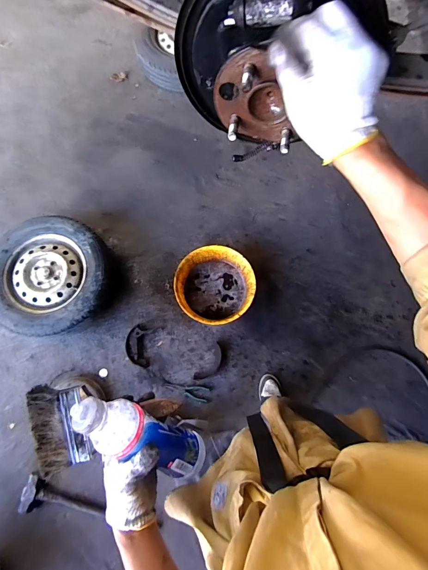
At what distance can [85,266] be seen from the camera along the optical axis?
1413mm

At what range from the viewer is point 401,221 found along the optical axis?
0.330m

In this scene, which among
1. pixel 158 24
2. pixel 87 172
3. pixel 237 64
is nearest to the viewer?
pixel 237 64

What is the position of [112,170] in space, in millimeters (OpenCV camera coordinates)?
(-553, -624, 1735)

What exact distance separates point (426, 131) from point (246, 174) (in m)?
0.973

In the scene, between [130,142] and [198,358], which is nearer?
[198,358]

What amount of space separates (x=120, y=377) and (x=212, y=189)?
104.3 centimetres

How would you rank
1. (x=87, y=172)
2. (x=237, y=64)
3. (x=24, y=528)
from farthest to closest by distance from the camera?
(x=87, y=172) > (x=24, y=528) > (x=237, y=64)

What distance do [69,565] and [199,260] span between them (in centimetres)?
133.5

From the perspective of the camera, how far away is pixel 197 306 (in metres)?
1.497

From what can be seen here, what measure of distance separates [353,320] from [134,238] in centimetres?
113.7

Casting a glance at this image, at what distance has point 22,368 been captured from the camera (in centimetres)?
145.0

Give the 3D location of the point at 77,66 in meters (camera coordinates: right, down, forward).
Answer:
(-0.749, -1.201, 1.758)

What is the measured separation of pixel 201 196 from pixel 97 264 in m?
0.643

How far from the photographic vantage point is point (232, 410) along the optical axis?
1.401 metres

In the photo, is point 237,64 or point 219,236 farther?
point 219,236

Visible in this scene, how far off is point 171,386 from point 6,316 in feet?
2.511

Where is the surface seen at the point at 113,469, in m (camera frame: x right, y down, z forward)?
(-0.130, 0.240, 0.416)

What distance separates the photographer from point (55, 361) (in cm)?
147.8

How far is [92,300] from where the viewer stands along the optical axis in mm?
1361

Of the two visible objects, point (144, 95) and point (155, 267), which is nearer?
point (155, 267)

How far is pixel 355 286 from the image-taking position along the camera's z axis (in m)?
1.516

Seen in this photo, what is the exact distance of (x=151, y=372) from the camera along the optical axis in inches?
56.53
